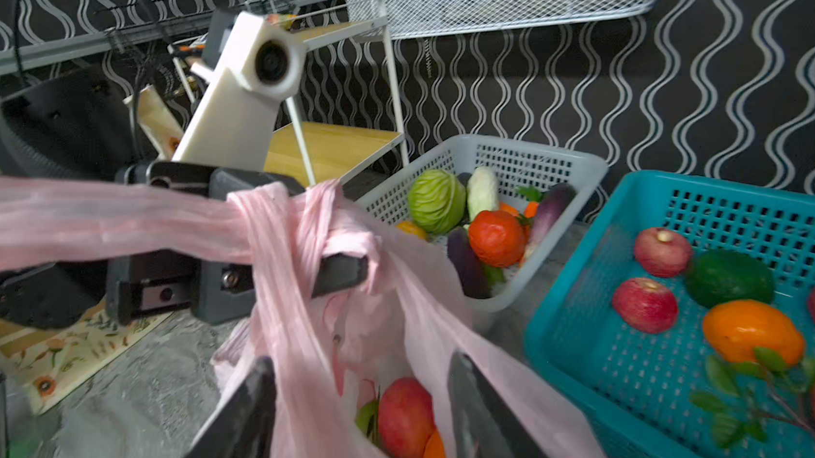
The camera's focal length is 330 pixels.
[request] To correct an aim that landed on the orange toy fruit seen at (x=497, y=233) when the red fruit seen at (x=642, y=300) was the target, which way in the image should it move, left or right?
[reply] right
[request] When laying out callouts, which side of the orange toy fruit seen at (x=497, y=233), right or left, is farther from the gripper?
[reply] right
